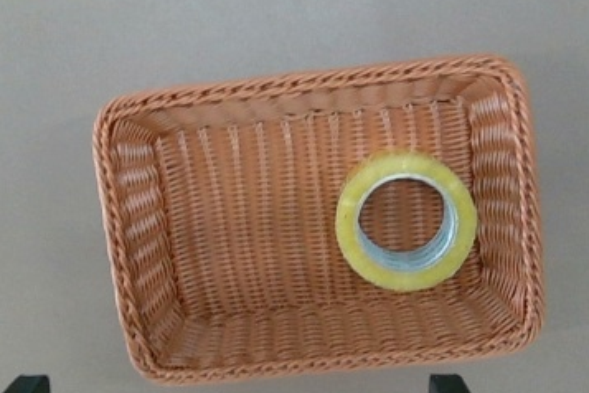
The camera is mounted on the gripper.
1. From this photo, how wide is the tape seen at (400, 271)?
Approx. 11.2 cm
2. From this photo, how wide is the brown basket seen at (223, 174)?
Approx. 23.7 cm
3. Whats the length of the brown basket seen at (223, 174)
Approx. 33.9 cm
